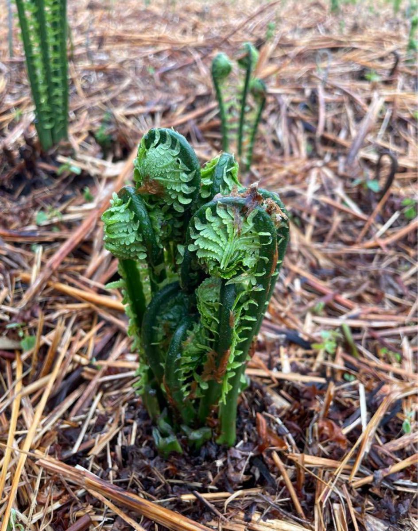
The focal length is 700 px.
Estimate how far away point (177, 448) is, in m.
0.434
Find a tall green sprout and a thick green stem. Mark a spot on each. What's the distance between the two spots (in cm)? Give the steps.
Tall green sprout: pixel (192, 283), depth ≈ 37.4 cm
Thick green stem: pixel (220, 350), depth ≈ 37.0 cm
Gap across the image ≈ 3.8 cm
Depth gap = 37.4 - 37.0 = 0.4 cm
Total distance = sqrt(gap across the image^2 + depth gap^2) = sqrt(3.8^2 + 0.4^2) = 3.8 cm
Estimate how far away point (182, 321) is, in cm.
38.0
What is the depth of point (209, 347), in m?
0.382
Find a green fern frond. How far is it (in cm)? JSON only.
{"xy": [167, 170], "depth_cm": 34.6}
